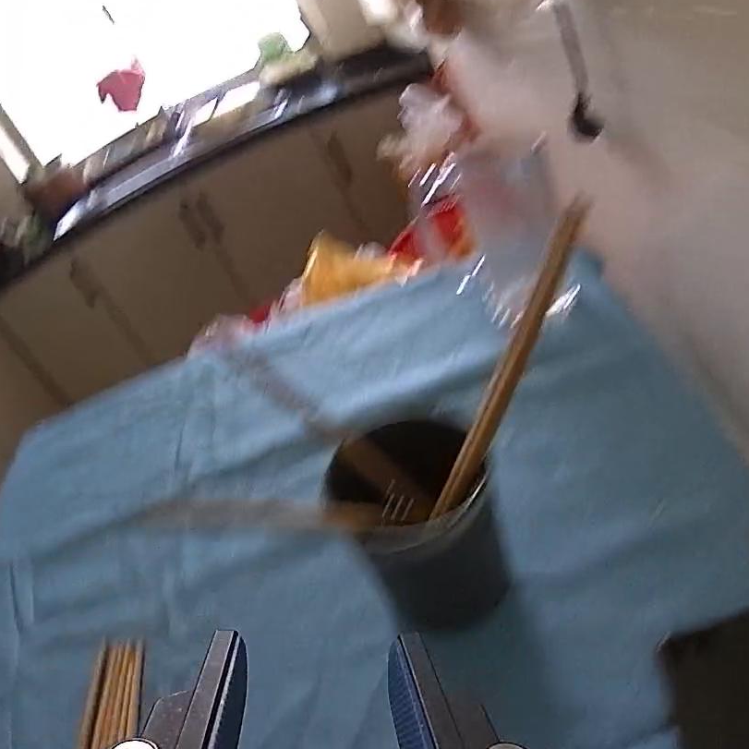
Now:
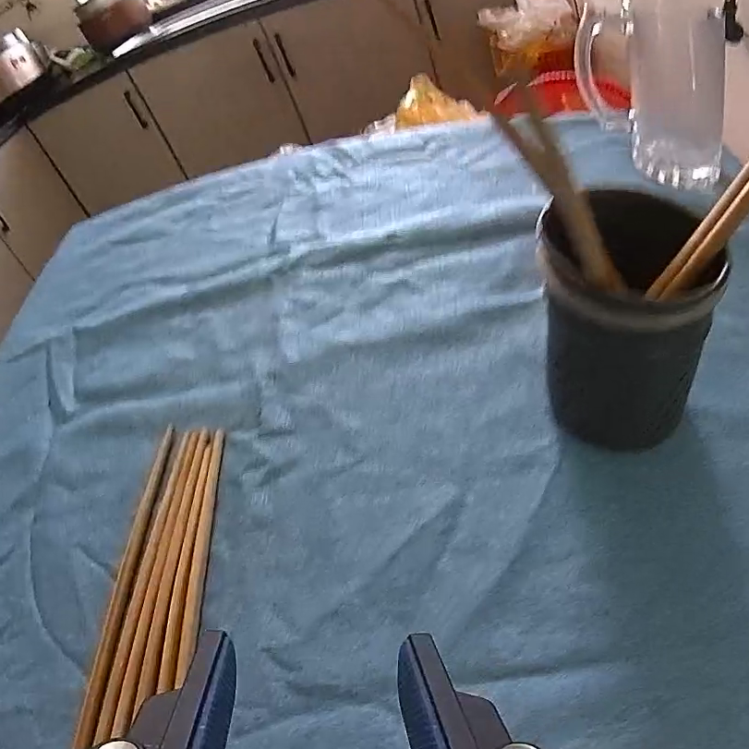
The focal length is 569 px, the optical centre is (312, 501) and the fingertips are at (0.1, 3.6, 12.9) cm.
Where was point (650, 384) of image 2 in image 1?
[460, 577]
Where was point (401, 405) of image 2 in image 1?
[273, 610]
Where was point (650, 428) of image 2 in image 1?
[476, 607]
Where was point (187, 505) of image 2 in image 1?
[120, 702]
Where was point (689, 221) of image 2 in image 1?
[460, 438]
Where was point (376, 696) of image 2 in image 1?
out of view
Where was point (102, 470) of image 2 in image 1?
[59, 674]
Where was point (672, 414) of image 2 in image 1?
[494, 590]
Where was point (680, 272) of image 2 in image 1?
[449, 495]
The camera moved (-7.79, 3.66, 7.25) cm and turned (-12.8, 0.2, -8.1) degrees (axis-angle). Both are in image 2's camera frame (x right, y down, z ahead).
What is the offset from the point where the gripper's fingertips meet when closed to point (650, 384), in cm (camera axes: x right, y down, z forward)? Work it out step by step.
Match in image 1: (460, 577)
Lens distortion: too large to triangulate
Depth ≈ 20.0 cm
Right of the camera ≈ 13.9 cm
Down from the camera ≈ -4.8 cm
Offset = (right, down, depth) - fingertips = (13.9, -4.8, 20.0) - (0.1, 3.6, 12.9) = (13.8, -8.4, 7.1) cm
Between the fingers? no
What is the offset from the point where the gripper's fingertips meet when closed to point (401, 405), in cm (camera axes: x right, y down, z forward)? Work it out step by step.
Match in image 1: (273, 610)
Lens distortion: small
Without the rotation = (273, 610) rotated by (12.8, -0.2, 8.1) degrees = (266, 475)
Disparity in x = 266 - 401 = -135 px
Pixels from centre = 266 - 312 = -46 px
Depth = (focal length × move right - pixels from centre × move ahead) / disparity = (569 × (-7.79) - (-46) × 7.25) / (-135) = (-4432.51 - (-333.5)) / (-135) = -4099.01 / (-135) = 30.4 cm
Right of the camera = (x - centre x) × depth / focal length = (401 - 312) × 30.4 / 569 = 4.8 cm
Down from the camera = (y - centre y) × depth / focal length = (405 - 501) × 30.4 / 569 = -5.1 cm
Offset = (right, down, depth) - fingertips = (4.8, -5.1, 30.4) - (0.1, 3.6, 12.9) = (4.7, -8.7, 17.5) cm
Between the fingers? no
